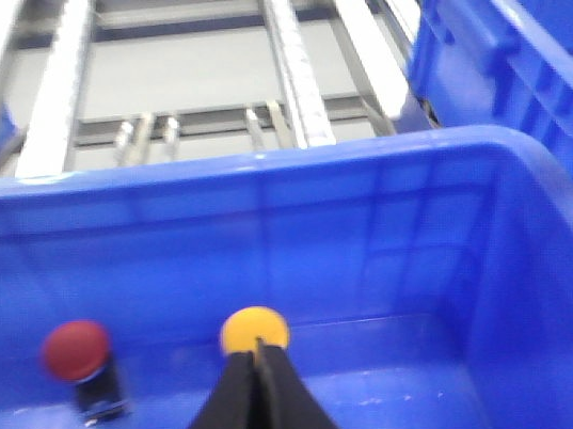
Where would you grab the red button at (75, 351), its right or left side, to pull it out toward the nearest side edge of the image?
(a) left
(b) right
-> (a) left
Laying a cloth over one half of the frame, right or left, which half leaves the red button at (75, 351) uncovered?
(a) left
(b) right
-> (b) right
